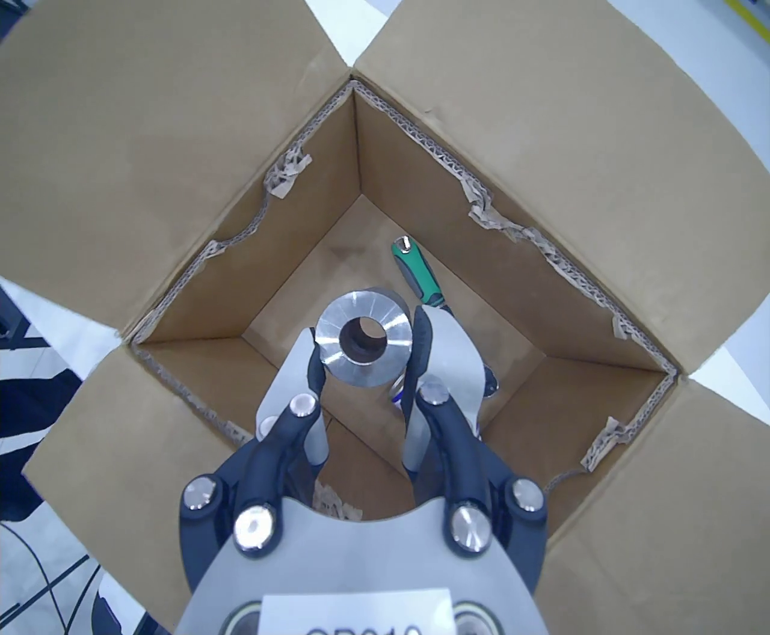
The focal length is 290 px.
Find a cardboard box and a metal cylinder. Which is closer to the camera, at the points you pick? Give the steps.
Cardboard box: pixel (610, 250), depth: about 17.2 cm
Metal cylinder: pixel (362, 358), depth: about 11.3 cm
Comparison: 11.3 < 17.2
Closer: metal cylinder
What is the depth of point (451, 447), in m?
0.074
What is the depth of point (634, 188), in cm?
16.3
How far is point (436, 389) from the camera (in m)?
0.084
